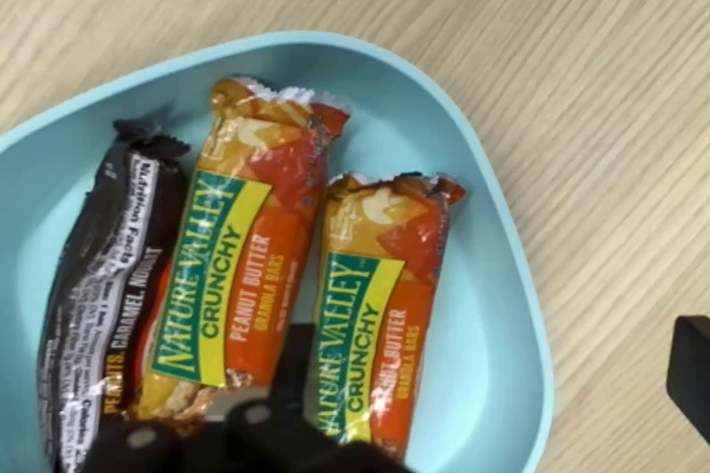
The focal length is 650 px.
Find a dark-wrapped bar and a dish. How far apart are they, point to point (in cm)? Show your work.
Dark-wrapped bar: pixel (102, 313), depth: about 20.9 cm
Dish: pixel (7, 225), depth: about 21.4 cm
Offset across the image: about 4.4 cm
Depth offset = 21.4 - 20.9 = 0.5 cm
Distance = sqrt(offset across the image^2 + depth offset^2) = sqrt(4.4^2 + 0.5^2) = 4.4 cm
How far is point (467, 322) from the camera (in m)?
0.244
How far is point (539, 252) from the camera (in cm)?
24.5
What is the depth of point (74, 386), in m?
0.208
